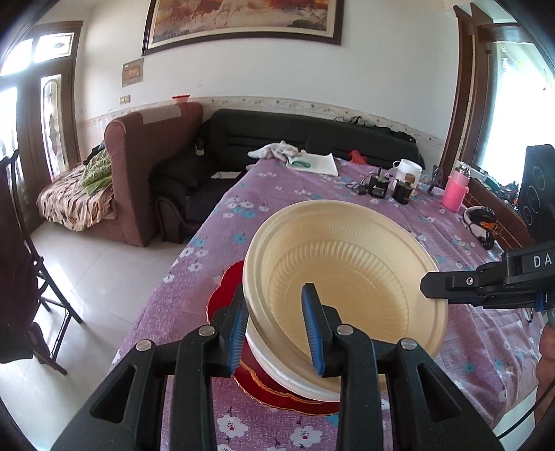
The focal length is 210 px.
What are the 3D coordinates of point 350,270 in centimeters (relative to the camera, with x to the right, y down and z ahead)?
(6.3, 3.1, 17.2)

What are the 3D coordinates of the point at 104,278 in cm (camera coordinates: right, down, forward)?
(-117.0, 30.5, 107.4)

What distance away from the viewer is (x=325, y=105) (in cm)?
155.7

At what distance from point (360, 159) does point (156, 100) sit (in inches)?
78.77

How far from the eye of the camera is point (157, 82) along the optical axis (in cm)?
148.0

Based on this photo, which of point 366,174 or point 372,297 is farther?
point 366,174

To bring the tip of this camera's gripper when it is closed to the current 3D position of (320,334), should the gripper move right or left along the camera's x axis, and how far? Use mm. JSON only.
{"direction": "right", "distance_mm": 18}

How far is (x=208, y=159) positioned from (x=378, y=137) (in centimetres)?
134.1

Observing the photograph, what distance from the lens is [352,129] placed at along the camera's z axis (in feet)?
4.826

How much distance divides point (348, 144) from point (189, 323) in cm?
164.9

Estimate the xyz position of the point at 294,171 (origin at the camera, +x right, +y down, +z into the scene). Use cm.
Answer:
(5.6, -19.5, 64.7)

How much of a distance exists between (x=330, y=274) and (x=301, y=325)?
0.050 metres

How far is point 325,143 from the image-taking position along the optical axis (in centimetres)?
151.2

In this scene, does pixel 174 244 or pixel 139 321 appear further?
pixel 174 244

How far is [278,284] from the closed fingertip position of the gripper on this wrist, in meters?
0.014

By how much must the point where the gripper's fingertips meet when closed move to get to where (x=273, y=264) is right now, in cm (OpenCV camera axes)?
(-0.2, -1.4, 1.1)

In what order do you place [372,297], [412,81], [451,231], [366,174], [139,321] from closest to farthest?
[372,297], [139,321], [451,231], [366,174], [412,81]

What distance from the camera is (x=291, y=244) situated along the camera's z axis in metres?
0.156

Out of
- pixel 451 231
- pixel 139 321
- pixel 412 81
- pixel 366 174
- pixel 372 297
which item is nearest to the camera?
pixel 372 297

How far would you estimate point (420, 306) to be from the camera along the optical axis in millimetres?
126

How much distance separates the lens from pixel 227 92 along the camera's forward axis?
156.4 centimetres

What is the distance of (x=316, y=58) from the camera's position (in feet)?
4.316

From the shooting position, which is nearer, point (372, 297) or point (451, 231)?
point (372, 297)

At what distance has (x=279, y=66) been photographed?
4.577 feet

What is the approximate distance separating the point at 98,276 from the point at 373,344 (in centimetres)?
163.9

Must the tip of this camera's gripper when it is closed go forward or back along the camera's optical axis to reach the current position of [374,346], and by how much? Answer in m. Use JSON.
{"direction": "back", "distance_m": 0.060}

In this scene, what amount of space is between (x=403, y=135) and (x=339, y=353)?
200.0 centimetres
